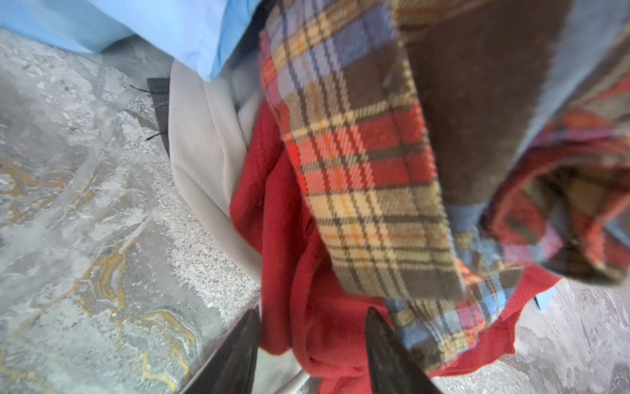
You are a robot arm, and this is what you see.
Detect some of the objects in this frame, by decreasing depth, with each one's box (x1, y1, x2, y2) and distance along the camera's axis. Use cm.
- beige cloth garment: [168, 54, 309, 394]; 10.6 cm
- red cloth garment: [230, 103, 558, 394]; 9.5 cm
- plaid shirt: [260, 0, 630, 370]; 5.1 cm

